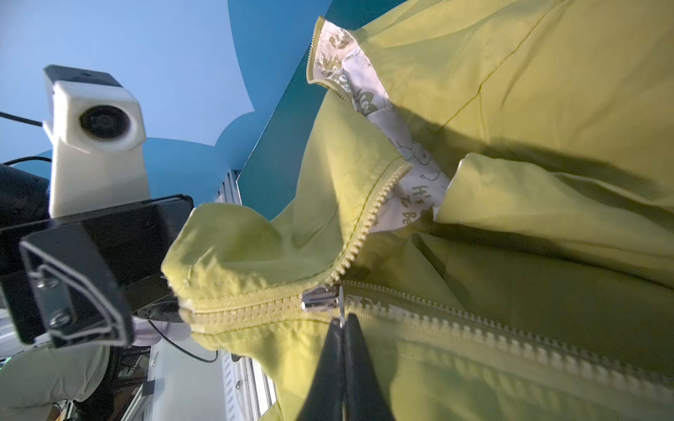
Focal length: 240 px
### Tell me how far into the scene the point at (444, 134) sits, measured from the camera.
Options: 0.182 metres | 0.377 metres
0.182 metres

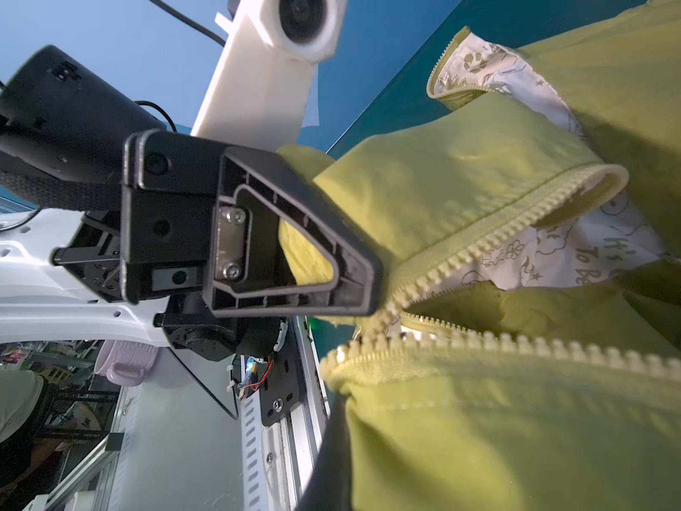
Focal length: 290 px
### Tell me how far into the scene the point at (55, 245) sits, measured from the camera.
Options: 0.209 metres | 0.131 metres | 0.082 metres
0.209 metres

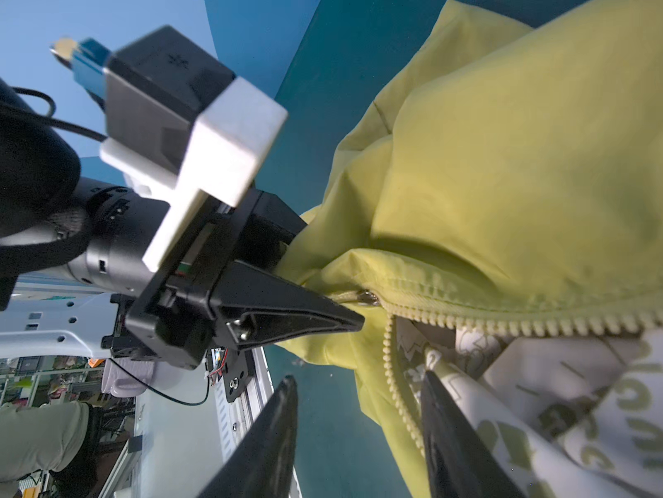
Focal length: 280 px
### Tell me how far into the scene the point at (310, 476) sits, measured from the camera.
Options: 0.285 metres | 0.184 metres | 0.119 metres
0.285 metres

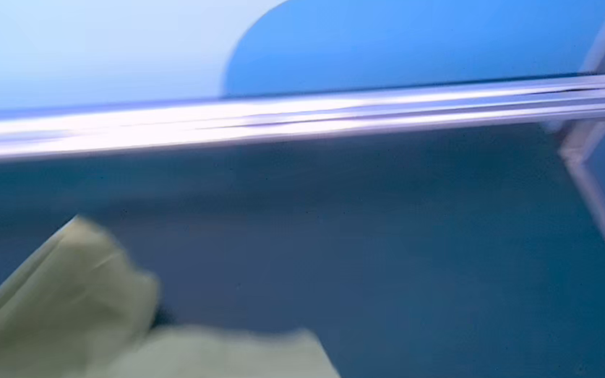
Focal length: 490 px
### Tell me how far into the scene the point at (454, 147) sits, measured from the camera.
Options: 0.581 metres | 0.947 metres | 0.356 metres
0.581 metres

